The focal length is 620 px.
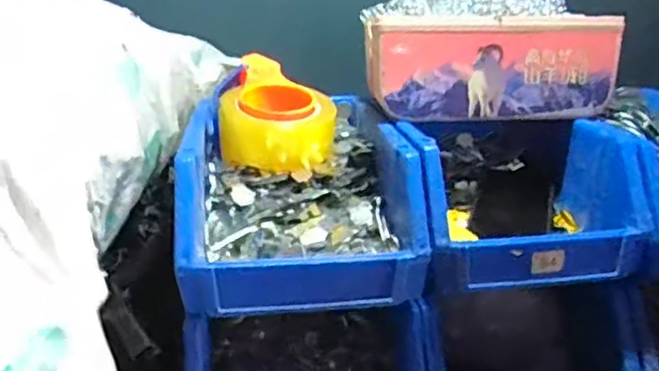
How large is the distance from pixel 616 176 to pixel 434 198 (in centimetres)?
17.9

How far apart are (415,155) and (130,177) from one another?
0.263 m

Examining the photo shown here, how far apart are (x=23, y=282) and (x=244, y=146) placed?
267mm

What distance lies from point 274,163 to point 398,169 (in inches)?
6.03

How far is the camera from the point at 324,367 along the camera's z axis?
0.612m

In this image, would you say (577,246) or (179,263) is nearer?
(179,263)

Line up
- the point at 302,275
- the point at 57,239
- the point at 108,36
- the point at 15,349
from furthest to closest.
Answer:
the point at 108,36, the point at 302,275, the point at 57,239, the point at 15,349

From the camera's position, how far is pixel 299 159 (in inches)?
25.13

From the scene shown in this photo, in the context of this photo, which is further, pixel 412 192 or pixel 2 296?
pixel 412 192

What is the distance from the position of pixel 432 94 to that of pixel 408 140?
0.276 ft

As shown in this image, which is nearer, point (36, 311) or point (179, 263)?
point (36, 311)

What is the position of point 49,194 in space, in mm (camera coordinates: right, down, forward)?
(-197, 7, 457)

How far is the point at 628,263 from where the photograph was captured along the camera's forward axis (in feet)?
1.746

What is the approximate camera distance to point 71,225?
0.462 metres

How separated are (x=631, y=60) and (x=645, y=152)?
64.9 cm

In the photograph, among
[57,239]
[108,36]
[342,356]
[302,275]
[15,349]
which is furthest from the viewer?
[108,36]

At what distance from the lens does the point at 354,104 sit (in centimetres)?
77.4

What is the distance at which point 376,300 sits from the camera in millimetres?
507

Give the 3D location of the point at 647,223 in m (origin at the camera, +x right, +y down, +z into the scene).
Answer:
(0.281, 0.034, 0.523)

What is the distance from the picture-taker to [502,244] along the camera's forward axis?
0.514 meters

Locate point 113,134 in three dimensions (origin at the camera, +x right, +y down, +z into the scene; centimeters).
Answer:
(-18.8, -4.5, 56.3)

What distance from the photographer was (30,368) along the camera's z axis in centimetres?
39.9

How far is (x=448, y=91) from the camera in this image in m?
0.614
